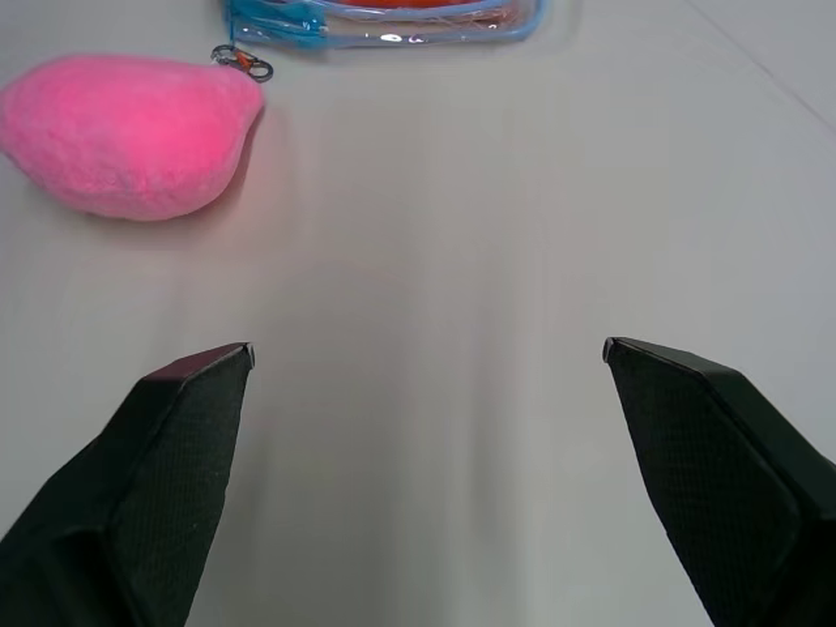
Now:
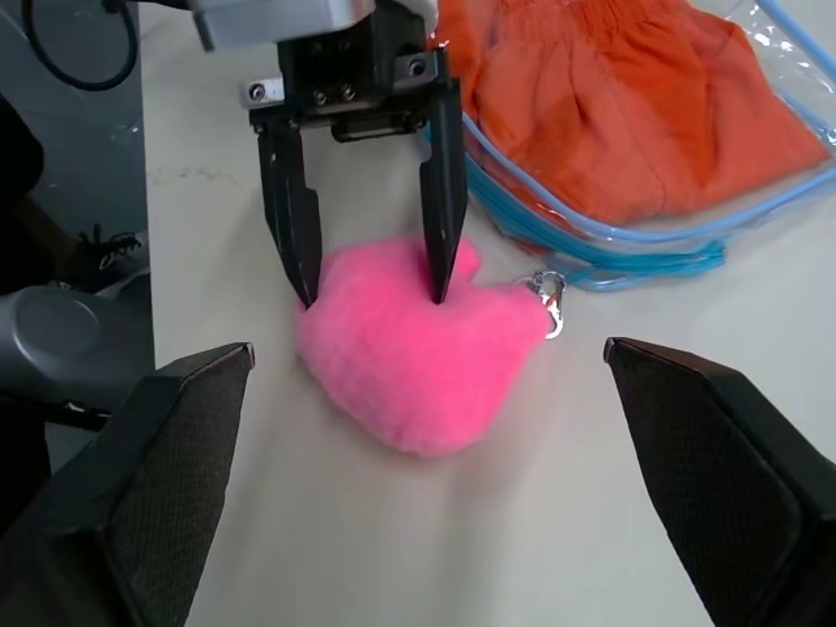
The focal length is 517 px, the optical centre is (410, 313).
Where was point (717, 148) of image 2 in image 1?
out of view
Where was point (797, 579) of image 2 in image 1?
on the gripper
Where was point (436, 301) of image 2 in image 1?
moved
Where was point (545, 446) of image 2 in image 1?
[313, 221]
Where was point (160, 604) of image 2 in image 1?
on the gripper
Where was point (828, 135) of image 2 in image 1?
out of view
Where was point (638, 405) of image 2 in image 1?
on the gripper
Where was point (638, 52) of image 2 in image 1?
out of view
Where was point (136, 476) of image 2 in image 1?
on the gripper
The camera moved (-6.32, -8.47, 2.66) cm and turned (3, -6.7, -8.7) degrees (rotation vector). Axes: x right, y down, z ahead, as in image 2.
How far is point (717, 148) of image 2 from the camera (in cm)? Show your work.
Same point in image 1: out of view, so can't triangulate
Depth: about 25.5 cm
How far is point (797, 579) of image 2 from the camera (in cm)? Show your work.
Same point in image 1: it moves with the camera, so can't triangulate
Depth: about 5.7 cm
